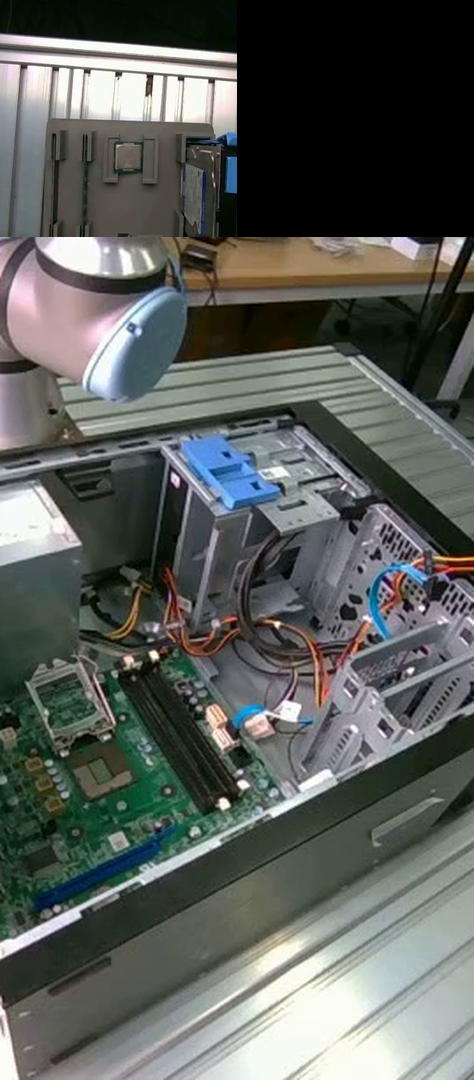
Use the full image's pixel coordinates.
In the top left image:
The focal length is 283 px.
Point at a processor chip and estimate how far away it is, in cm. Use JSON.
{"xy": [128, 156], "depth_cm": 34.1}
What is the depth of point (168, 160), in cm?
35.1
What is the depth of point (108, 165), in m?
0.340
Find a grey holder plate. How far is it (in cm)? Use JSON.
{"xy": [81, 198], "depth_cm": 34.6}
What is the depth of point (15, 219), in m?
0.350
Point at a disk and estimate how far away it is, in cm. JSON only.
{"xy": [195, 191], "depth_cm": 27.1}
